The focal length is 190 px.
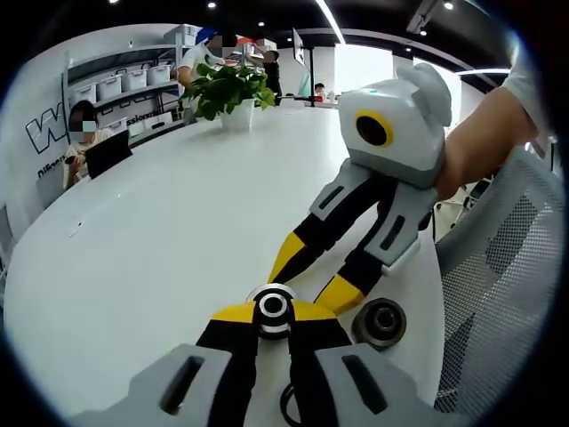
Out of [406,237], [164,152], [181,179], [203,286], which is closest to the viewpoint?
[406,237]

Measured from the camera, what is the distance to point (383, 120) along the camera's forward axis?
0.08 meters

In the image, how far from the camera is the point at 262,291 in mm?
136

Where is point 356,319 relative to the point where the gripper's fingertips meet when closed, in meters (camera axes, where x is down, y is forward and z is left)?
(0.018, 0.002, -0.052)

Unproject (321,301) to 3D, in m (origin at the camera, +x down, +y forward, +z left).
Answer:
(0.056, 0.114, -0.026)

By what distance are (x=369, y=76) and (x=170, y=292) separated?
567.3cm

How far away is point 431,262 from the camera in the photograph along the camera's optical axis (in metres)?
0.16

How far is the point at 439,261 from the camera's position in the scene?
17.5cm

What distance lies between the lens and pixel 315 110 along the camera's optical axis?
1.27 meters

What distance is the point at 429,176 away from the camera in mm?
86

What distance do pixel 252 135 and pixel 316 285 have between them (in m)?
0.56

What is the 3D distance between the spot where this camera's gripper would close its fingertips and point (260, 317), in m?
0.02

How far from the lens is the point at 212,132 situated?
2.340 ft

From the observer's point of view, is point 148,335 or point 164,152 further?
point 164,152

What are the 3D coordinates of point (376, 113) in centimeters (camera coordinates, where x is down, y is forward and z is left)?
(-5.7, 8.4, -5.3)

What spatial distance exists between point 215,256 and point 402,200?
0.582 ft

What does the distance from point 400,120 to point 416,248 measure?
7.6 centimetres

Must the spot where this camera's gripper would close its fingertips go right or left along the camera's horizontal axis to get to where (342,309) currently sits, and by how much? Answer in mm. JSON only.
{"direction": "right", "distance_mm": 36}

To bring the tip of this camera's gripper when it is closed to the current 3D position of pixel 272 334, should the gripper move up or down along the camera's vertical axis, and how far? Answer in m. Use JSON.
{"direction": "down", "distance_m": 0.024}

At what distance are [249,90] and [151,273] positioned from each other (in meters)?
0.66

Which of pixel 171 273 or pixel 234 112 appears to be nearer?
pixel 171 273

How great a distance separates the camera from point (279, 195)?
27.8 cm

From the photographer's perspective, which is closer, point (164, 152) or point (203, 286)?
point (203, 286)

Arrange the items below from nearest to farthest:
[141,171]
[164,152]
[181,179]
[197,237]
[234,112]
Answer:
[197,237]
[181,179]
[141,171]
[164,152]
[234,112]

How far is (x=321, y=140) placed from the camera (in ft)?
1.72

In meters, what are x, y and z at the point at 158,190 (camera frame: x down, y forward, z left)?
(-0.051, 0.311, 0.242)

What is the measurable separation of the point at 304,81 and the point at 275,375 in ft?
7.11
